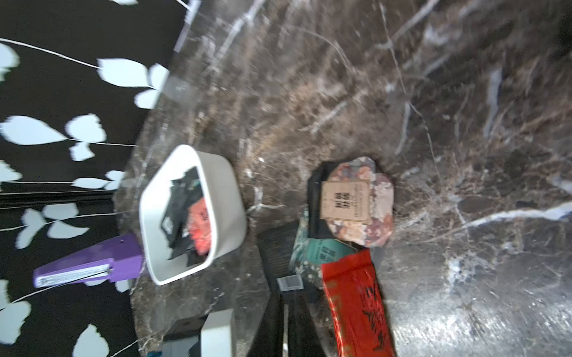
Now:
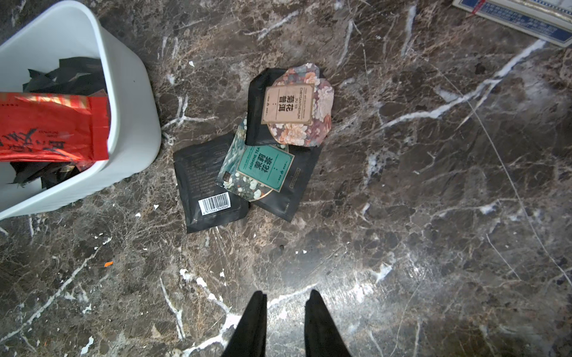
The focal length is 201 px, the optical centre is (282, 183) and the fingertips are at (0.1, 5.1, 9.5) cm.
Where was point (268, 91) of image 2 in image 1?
[324, 186]
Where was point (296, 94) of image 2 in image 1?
[351, 191]
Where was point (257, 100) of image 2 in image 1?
[315, 193]
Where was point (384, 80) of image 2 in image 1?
[460, 168]
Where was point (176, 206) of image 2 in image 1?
[262, 278]
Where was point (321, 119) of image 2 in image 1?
[381, 219]
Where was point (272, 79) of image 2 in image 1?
[327, 174]
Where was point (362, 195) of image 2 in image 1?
[444, 305]
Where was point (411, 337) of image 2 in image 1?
out of view
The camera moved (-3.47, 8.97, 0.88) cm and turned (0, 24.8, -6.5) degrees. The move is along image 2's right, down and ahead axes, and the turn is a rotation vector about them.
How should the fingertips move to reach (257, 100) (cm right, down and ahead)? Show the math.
Match in image 1: (315, 193)
Lens distortion: small
With the camera's turn undone = (315, 193) rotated by (0, -24.8, 6.5) degrees = (225, 192)
Disparity in y = 192 − 100 = 92 px
Pixels from centre = 192 − 183 = 9 px
Depth = (focal length × move down − pixels from centre × move ahead) / disparity = (201 × 8.97 − 9 × 0.88) / 92 = (1802.97 − 7.92) / 92 = 1795.05 / 92 = 19.5 cm
Right of the camera ≈ -2.5 cm
Down from the camera ≈ -7.5 cm
From the fingertips = (right, down, depth) − fingertips = (-2.5, -7.5, 19.5) − (0.1, 5.1, 9.5) = (-2.6, -12.6, 10.0) cm
If I closed now, would that point be between the fingertips? no
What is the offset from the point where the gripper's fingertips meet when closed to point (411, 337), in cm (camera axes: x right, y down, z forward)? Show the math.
Match in image 1: out of view, so can't triangulate
Depth ≈ 17.5 cm
Right of the camera ≈ 11.3 cm
Down from the camera ≈ 12.6 cm
From the fingertips = (right, down, depth) − fingertips = (11.3, 12.6, 17.5) − (0.1, 5.1, 9.5) = (11.2, 7.5, 8.0) cm
If I closed now, would that point be between the fingertips? no
